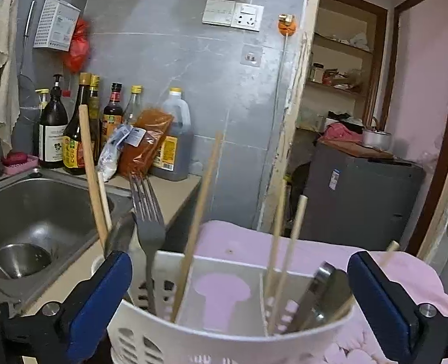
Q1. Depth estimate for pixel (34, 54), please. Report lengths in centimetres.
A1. 53.4

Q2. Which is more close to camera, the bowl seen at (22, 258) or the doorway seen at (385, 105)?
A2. bowl

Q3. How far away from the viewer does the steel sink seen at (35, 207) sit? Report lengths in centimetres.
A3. 54.3

